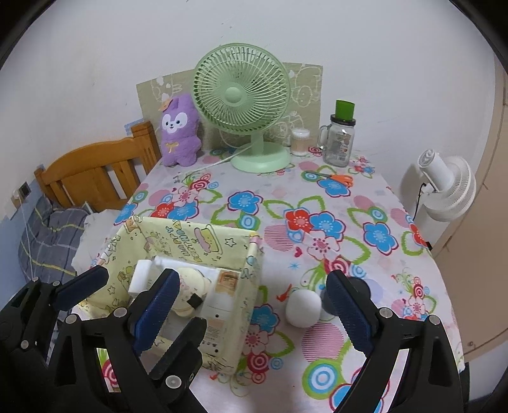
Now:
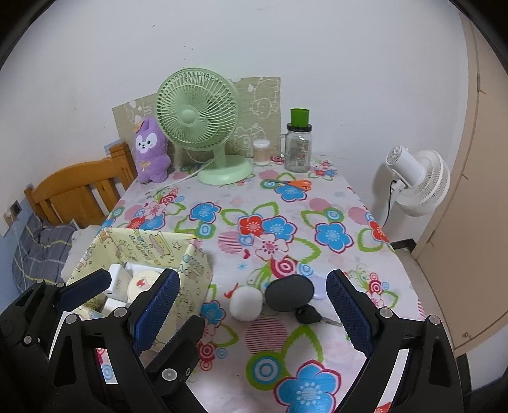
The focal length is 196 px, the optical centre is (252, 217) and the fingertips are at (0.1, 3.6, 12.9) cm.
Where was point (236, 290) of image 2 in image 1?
[291, 293]
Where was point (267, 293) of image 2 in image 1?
[325, 296]
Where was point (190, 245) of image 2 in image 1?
[252, 244]
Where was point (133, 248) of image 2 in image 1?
[169, 242]
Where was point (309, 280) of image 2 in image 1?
[365, 283]
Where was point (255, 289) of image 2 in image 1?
[311, 291]
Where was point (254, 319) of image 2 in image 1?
[311, 325]
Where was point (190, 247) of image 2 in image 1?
[254, 247]
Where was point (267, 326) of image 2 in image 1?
[323, 332]
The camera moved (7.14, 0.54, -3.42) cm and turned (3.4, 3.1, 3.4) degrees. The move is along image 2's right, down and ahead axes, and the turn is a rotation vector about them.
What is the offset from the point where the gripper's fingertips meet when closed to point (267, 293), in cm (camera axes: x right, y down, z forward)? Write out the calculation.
In image 1: (325, 296)
Lens distortion: too large to triangulate
Estimated depth ≈ 27.0 cm
Right of the camera ≈ 2.2 cm
Down from the camera ≈ 11.0 cm
Offset = (right, down, depth) − fingertips = (2.2, 11.0, 27.0) − (0.1, 3.6, 12.9) = (2.1, 7.4, 14.1) cm
Between the fingers? no
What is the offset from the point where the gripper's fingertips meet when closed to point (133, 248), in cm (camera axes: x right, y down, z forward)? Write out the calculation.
In image 1: (169, 242)
Lens distortion: too large to triangulate
Estimated depth ≈ 28.7 cm
Right of the camera ≈ -20.2 cm
Down from the camera ≈ 5.3 cm
Offset = (right, down, depth) − fingertips = (-20.2, 5.3, 28.7) − (0.1, 3.6, 12.9) = (-20.3, 1.7, 15.8) cm
Between the fingers? no
